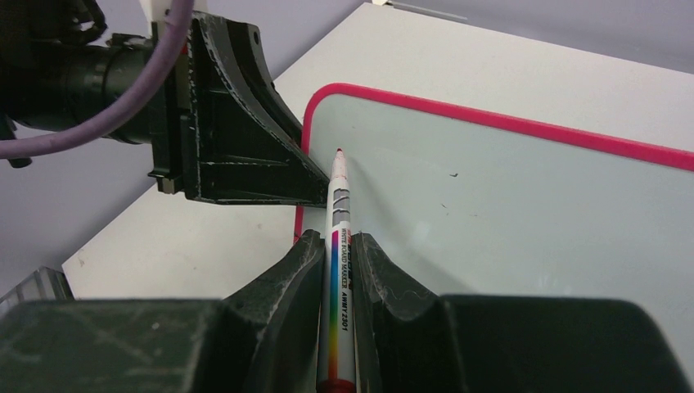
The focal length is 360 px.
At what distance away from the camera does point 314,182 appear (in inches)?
8.00

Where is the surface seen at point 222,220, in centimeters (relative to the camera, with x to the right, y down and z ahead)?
(-16.5, 3.3, 47.9)

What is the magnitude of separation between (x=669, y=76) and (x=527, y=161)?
42.3 centimetres

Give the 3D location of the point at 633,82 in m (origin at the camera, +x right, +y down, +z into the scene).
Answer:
(0.346, -0.136, 0.420)

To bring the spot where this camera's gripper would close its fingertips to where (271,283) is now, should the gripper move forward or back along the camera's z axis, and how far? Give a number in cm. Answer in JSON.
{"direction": "back", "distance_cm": 6.2}

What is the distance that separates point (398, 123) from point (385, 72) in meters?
0.419

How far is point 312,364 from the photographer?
0.089 m

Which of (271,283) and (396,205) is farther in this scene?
(396,205)

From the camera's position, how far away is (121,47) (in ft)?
0.622

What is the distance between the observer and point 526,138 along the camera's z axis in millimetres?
142

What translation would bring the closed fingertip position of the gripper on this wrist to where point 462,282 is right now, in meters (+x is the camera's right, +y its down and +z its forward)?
(0.061, 0.024, 0.023)

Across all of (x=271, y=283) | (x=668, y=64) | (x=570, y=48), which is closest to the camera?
(x=271, y=283)

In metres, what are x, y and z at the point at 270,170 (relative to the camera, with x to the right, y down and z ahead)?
(-0.042, -0.014, 0.202)

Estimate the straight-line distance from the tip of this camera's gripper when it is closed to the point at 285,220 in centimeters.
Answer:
30.9

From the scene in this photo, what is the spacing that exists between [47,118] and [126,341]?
217mm

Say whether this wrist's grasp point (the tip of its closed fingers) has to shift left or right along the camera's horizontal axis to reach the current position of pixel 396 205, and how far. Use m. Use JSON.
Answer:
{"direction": "right", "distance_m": 0.030}

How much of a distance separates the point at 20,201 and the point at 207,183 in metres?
0.453

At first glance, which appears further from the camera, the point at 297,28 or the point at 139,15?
the point at 297,28

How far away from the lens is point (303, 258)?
0.107m

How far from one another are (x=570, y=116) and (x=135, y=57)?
444 millimetres

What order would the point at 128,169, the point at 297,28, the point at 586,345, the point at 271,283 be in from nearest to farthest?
the point at 586,345
the point at 271,283
the point at 128,169
the point at 297,28

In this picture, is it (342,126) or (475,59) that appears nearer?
(342,126)

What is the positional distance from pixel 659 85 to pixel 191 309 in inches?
21.68

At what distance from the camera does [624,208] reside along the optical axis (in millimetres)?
128

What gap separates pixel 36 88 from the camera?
18.0 centimetres

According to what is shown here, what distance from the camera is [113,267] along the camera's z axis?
48.8 centimetres

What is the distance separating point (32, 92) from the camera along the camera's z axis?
180mm
